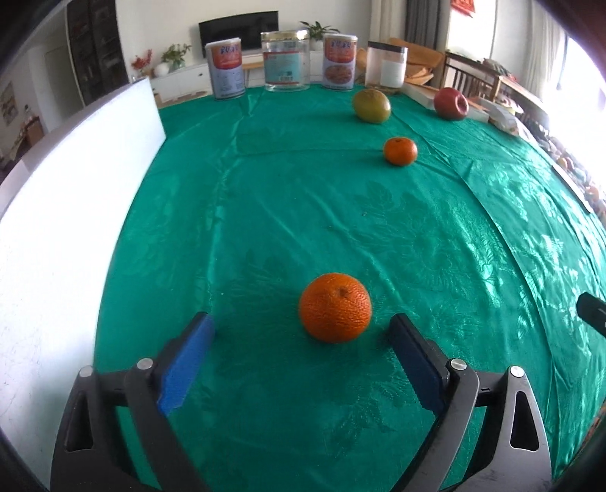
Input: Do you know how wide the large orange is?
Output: approx. 0.034 m
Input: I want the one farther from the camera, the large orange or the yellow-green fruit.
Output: the yellow-green fruit
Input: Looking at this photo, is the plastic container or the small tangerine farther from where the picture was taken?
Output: the plastic container
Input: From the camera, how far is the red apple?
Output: approx. 0.286 m
